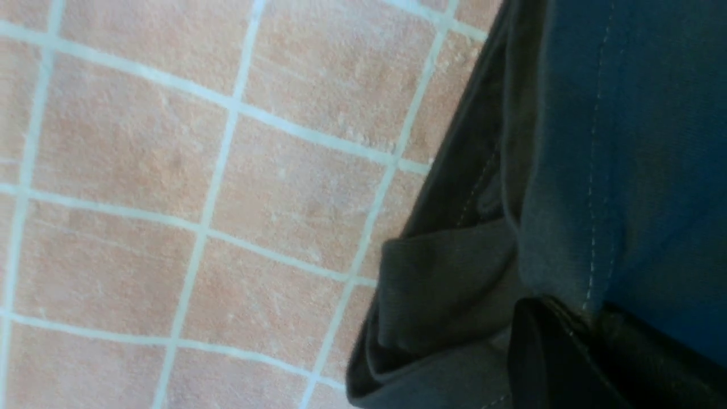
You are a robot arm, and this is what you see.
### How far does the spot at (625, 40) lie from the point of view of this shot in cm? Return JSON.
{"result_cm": 11.2}

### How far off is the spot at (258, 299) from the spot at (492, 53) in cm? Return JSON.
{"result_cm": 10.4}

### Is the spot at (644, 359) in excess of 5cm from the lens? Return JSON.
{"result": true}

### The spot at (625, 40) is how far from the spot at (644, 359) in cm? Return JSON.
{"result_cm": 6.7}

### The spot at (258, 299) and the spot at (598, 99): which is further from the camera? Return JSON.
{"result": "spot at (258, 299)"}

